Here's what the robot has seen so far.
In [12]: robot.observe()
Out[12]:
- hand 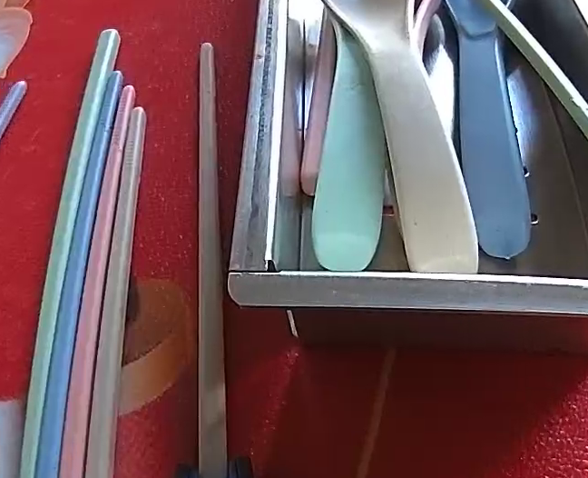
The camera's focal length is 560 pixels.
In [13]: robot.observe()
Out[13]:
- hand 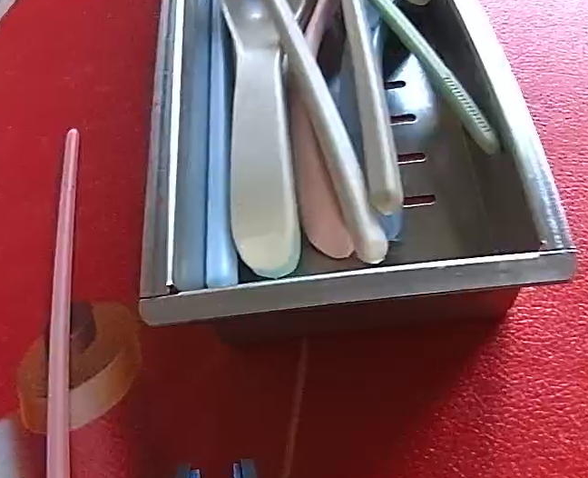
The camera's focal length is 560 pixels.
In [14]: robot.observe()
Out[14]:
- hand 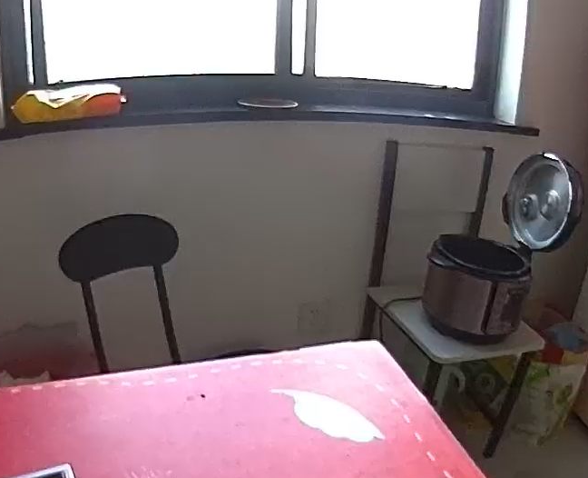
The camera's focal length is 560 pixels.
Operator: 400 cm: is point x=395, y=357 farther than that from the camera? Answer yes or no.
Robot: No.
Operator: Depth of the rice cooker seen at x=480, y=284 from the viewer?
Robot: 130 cm.
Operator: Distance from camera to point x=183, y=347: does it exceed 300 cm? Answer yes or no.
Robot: No.
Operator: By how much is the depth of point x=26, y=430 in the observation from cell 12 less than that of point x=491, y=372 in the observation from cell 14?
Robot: 154 cm.
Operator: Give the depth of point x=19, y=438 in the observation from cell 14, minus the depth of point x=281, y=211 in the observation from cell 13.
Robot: 38 cm.
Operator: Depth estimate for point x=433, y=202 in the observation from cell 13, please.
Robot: 17 cm.
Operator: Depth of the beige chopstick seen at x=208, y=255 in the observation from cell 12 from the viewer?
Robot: 15 cm.
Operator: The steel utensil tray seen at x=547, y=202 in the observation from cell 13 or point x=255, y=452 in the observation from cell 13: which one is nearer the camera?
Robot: The steel utensil tray seen at x=547, y=202 in the observation from cell 13.
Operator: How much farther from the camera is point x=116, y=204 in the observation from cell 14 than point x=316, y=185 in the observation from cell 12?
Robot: 114 cm.
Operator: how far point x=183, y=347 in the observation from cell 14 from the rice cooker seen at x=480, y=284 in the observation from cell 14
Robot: 81 cm.
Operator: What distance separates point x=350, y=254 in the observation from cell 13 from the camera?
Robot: 16 cm.
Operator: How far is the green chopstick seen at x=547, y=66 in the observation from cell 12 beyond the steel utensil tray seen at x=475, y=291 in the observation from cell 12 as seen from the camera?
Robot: 4 cm.
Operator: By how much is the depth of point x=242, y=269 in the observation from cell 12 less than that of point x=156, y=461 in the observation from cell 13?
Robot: 4 cm.
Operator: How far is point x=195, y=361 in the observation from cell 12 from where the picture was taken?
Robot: 14 cm.
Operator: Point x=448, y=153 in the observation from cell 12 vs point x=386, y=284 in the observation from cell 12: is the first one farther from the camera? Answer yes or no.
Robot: Yes.
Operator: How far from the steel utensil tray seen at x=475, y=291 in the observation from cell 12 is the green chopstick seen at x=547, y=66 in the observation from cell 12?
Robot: 8 cm.
